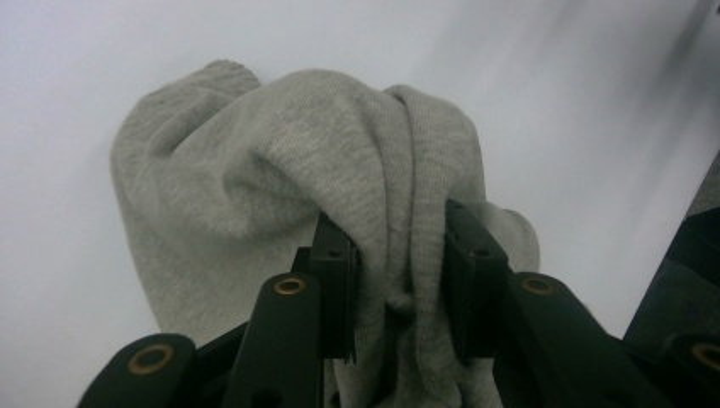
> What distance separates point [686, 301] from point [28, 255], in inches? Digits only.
18.6
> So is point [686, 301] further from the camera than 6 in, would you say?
yes
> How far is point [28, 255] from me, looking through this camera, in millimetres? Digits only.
225
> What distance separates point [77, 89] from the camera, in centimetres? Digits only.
24.6
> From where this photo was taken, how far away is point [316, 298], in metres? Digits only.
0.068
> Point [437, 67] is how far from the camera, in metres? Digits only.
0.268
